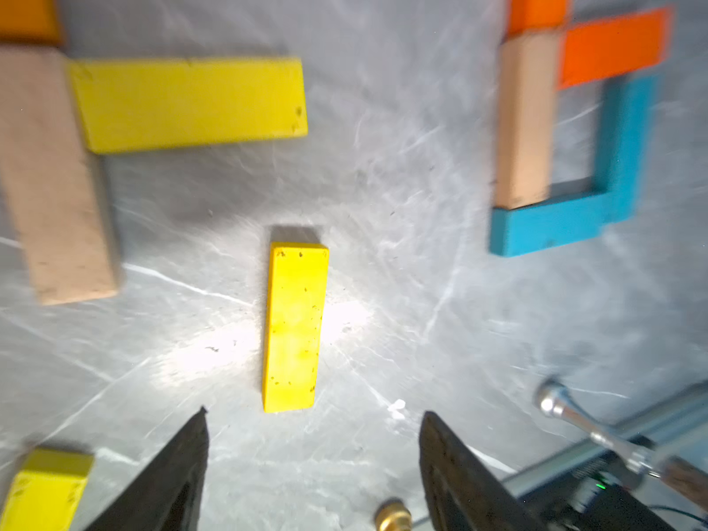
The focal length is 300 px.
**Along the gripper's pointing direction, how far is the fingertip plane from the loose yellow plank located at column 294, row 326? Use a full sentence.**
The loose yellow plank located at column 294, row 326 lies ahead of the gripper tips, along the gripper axis, by 6.6 centimeters.

